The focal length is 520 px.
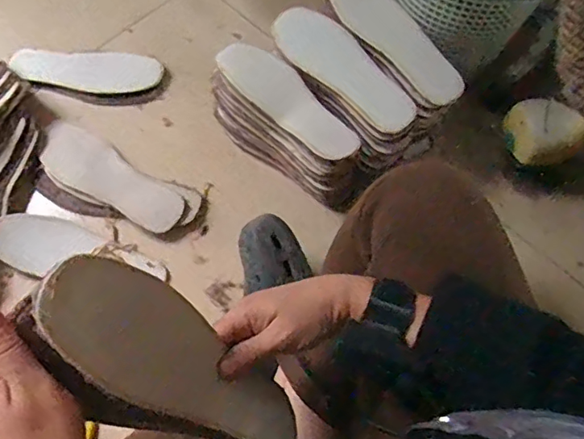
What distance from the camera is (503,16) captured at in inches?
26.50

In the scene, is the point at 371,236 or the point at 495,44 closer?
the point at 371,236

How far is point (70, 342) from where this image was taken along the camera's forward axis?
0.963ft

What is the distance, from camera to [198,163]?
2.640ft

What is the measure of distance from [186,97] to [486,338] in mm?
614

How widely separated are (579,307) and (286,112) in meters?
0.53

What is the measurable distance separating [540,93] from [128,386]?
0.70 meters

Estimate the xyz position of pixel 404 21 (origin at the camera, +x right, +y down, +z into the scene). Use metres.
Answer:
(0.159, -0.279, 0.735)

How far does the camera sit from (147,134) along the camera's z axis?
2.683 feet

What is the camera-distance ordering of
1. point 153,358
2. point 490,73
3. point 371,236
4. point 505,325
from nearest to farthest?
point 153,358, point 505,325, point 371,236, point 490,73

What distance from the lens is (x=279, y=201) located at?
0.78 meters

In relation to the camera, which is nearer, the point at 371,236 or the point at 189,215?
the point at 371,236

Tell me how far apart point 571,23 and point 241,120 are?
0.43 m

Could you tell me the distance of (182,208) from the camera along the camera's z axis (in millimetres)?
751

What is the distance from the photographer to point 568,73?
535 millimetres

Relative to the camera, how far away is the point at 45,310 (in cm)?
28.6

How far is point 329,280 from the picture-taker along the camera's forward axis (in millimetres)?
432

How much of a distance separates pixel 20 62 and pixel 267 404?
0.70 meters

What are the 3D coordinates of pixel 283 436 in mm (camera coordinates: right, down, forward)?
(-7, 172, 415)

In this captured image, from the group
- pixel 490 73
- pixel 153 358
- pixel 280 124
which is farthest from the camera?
pixel 490 73

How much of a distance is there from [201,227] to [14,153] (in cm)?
29.3

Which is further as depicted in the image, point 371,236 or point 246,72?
point 246,72

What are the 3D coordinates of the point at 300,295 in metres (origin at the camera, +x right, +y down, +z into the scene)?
(0.007, 0.062, 0.423)
